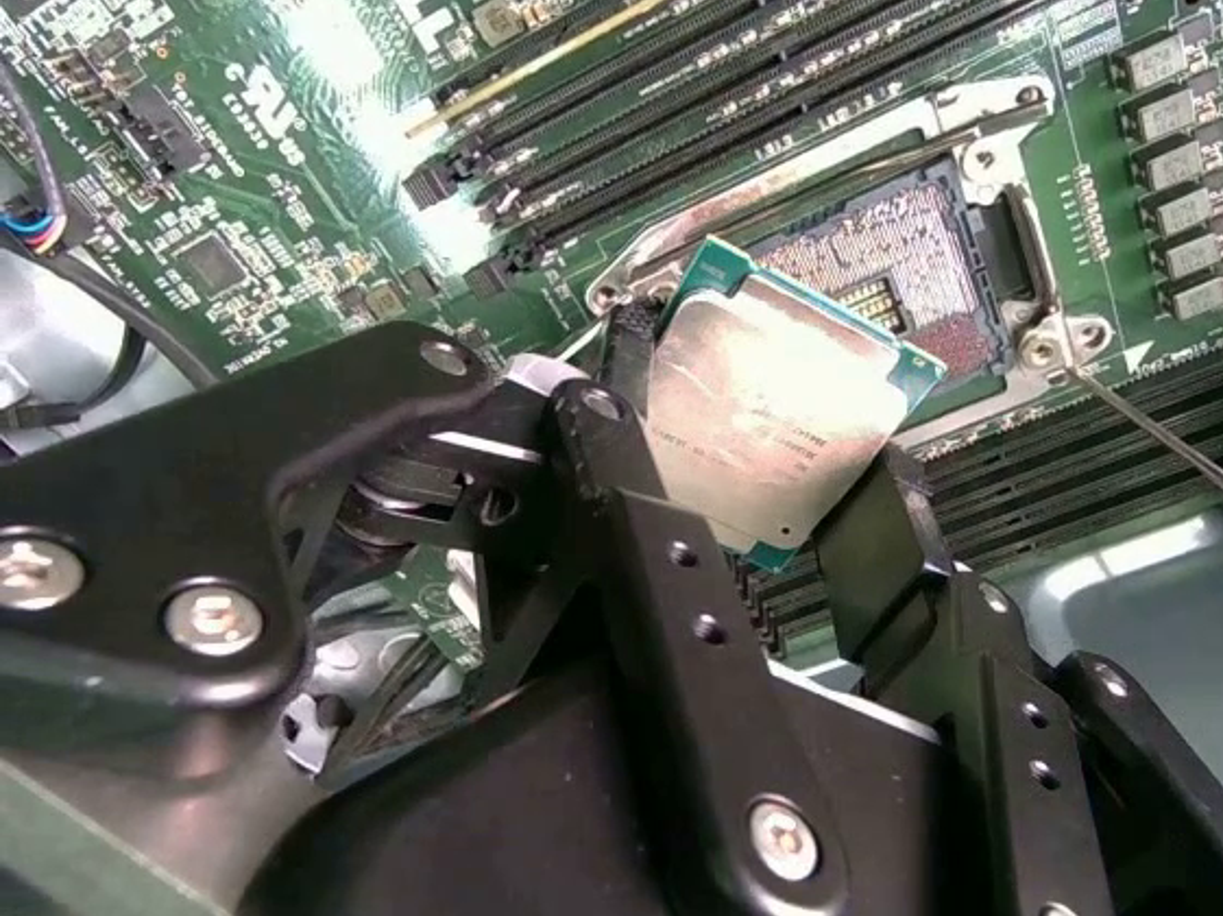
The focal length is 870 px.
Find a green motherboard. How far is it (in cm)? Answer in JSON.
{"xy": [286, 75], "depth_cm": 16.5}
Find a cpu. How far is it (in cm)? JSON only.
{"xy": [768, 406], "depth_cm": 14.6}
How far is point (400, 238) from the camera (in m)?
0.183
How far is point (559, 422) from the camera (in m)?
0.114
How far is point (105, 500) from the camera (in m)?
0.068
